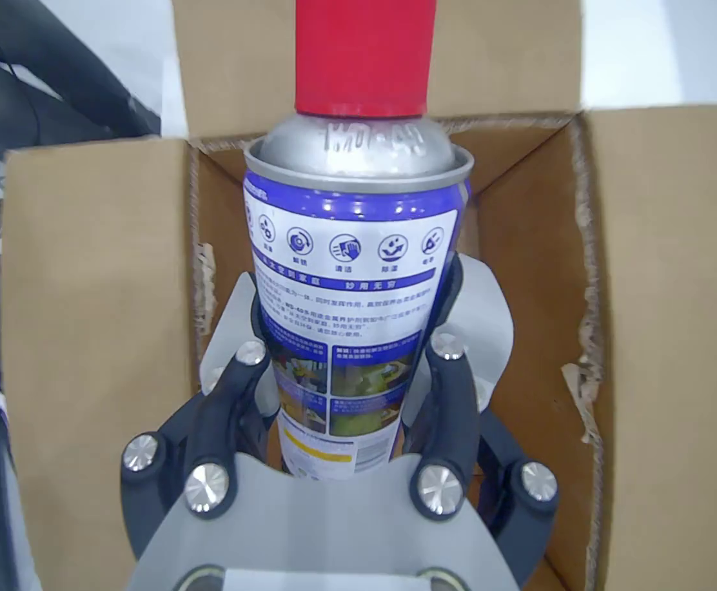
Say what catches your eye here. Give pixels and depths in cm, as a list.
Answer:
- blue spray can (353, 237): 7.1 cm

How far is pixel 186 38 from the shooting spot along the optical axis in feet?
0.527

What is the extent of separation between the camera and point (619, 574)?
17.2 centimetres

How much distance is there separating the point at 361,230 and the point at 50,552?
0.907 ft

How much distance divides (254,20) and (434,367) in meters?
0.208

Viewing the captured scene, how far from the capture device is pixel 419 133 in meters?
0.074

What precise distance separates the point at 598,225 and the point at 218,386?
19.9 centimetres

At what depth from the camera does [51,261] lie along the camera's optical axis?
16.6 centimetres

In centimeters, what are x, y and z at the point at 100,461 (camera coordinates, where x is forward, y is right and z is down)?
(17.0, -15.3, 10.0)

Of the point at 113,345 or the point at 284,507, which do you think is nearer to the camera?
the point at 284,507

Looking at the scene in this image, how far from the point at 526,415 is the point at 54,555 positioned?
0.339 meters

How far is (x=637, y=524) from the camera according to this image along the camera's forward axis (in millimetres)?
170

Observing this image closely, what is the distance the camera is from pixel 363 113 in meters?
0.068

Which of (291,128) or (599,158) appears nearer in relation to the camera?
(291,128)

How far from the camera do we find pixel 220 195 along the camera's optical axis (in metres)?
0.207

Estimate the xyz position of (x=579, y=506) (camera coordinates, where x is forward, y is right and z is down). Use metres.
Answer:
(0.189, 0.134, 0.128)

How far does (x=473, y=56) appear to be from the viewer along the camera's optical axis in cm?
16.1

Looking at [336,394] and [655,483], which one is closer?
[336,394]
